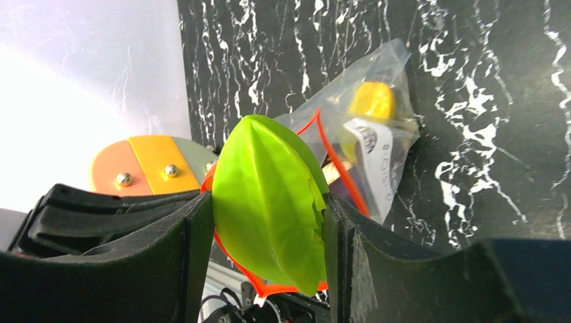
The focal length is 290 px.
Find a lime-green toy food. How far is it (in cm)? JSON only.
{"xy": [269, 202], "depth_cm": 12.7}
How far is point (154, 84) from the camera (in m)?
0.692
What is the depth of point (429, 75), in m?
0.315
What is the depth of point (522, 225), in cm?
26.9
